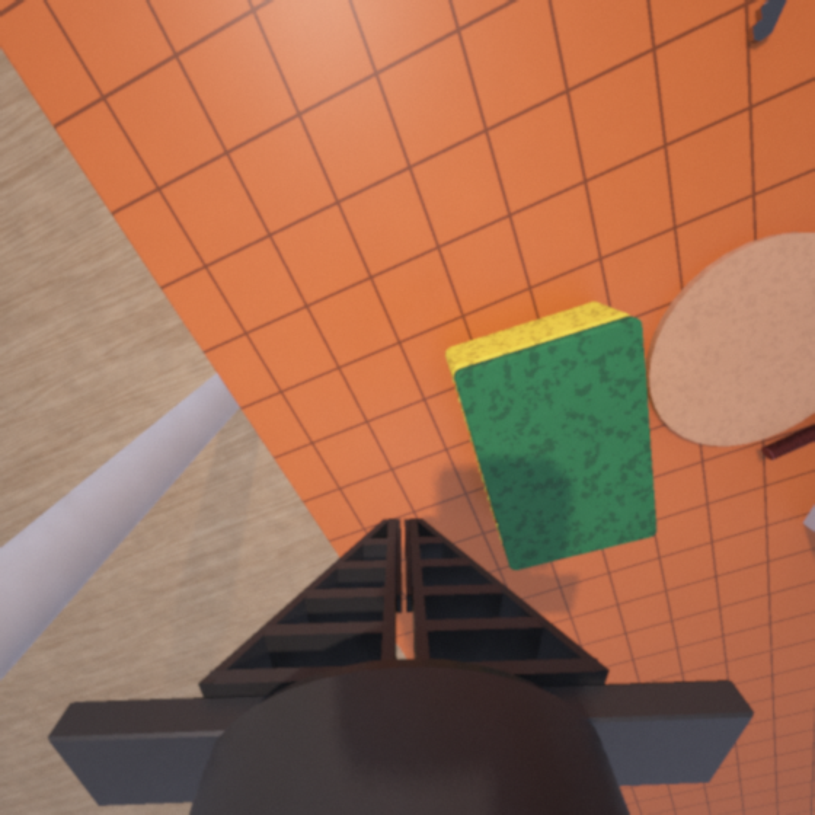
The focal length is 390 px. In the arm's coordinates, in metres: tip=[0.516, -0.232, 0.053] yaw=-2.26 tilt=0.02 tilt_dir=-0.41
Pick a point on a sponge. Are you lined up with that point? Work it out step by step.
Sponge: at (561, 432)
Going straight down, the gripper lands at: (401, 414)
Offset right in the picture ≈ 0.068 m
Offset up in the picture ≈ 0.008 m (measured in the arm's xy plane; from this camera angle, the point appears below the landing spot)
Picture right, in the arm's axes = (cos(yaw), sin(yaw)) = (cos(-2.26), sin(-2.26)) = (-0.636, -0.772)
Picture up, in the arm's axes = (-sin(yaw), cos(yaw)) = (0.772, -0.636)
Move = offset right × picture right + offset up × picture up = 0.068 × (-0.636, -0.772) + 0.008 × (0.772, -0.636) = (-0.037, -0.058) m
Goal = tip + move = (0.516, -0.232) + (-0.037, -0.058) = (0.479, -0.290) m
Length of the move = √((-0.037)² + (-0.058)²) = 0.069 m
Lined up (within 0.02 m)? 0.069 ≥ 0.02, so no
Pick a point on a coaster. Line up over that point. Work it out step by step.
Coaster: at (740, 345)
Going straight down, the gripper lands at: (401, 414)
Offset right in the picture ≈ 0.158 m
Offset up in the picture ≈ 0.034 m
Picture right, in the arm's axes = (cos(yaw), sin(yaw)) = (cos(-2.26), sin(-2.26)) = (-0.636, -0.772)
Picture up, in the arm's axes = (-sin(yaw), cos(yaw)) = (0.772, -0.636)
Move = offset right × picture right + offset up × picture up = 0.158 × (-0.636, -0.772) + 0.034 × (0.772, -0.636) = (-0.074, -0.144) m
Goal = tip + move = (0.516, -0.232) + (-0.074, -0.144) = (0.442, -0.376) m
Length of the move = √((-0.074)² + (-0.144)²) = 0.162 m
Lined up already (within 0.02 m)? 0.162 ≥ 0.02, so no
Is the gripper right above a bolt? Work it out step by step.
Bolt: at (789, 443)
Going straight down, the gripper lands at: (401, 414)
Offset right in the picture ≈ 0.197 m
Offset up in the picture ≈ -0.015 m
Picture right, in the arm's axes = (cos(yaw), sin(yaw)) = (cos(-2.26), sin(-2.26)) = (-0.636, -0.772)
Picture up, in the arm's axes = (-sin(yaw), cos(yaw)) = (0.772, -0.636)
Move = offset right × picture right + offset up × picture up = 0.197 × (-0.636, -0.772) + (-0.015) × (0.772, -0.636) = (-0.137, -0.143) m
Goal = tip + move = (0.516, -0.232) + (-0.137, -0.143) = (0.379, -0.375) m
Length of the move = √((-0.137)² + (-0.143)²) = 0.198 m
Lined up (within 0.02 m)? 0.198 ≥ 0.02, so no
